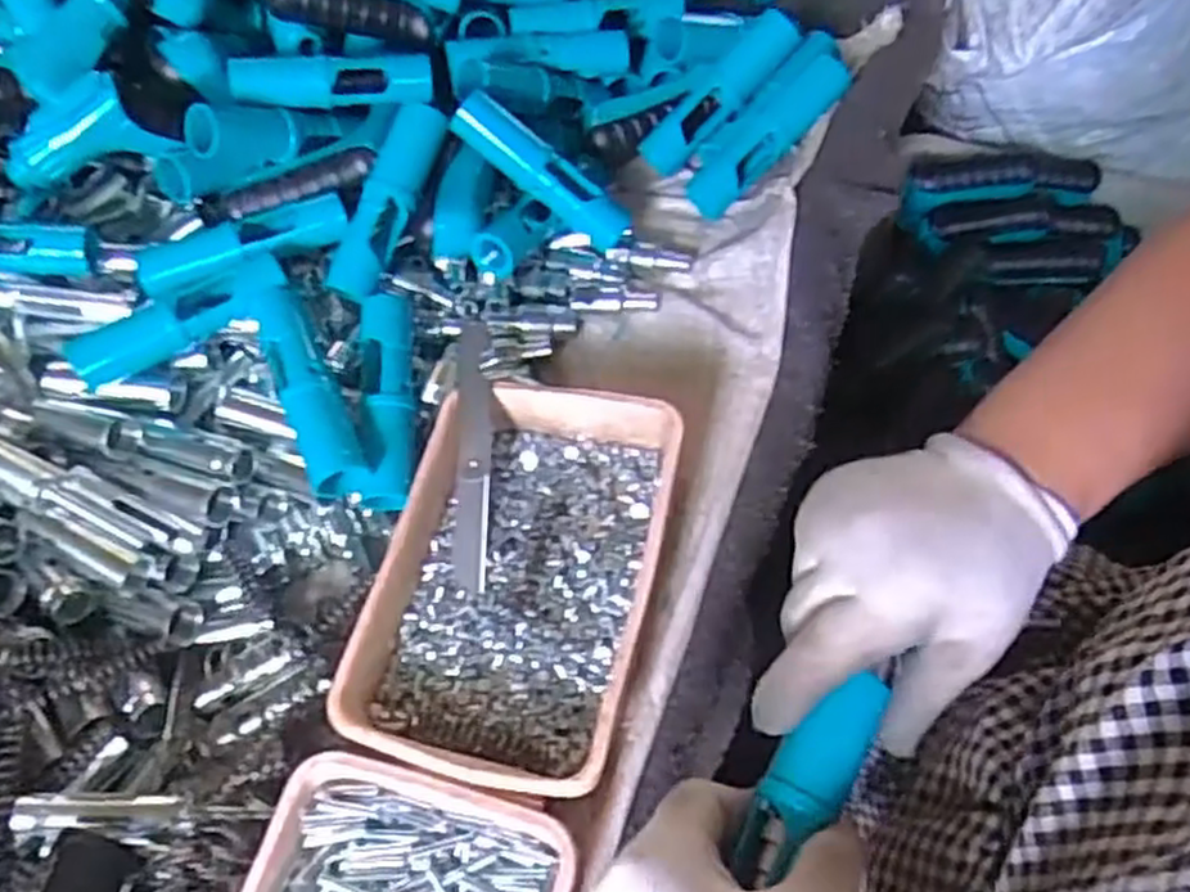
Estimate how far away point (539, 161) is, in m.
0.57
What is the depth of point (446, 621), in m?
0.46
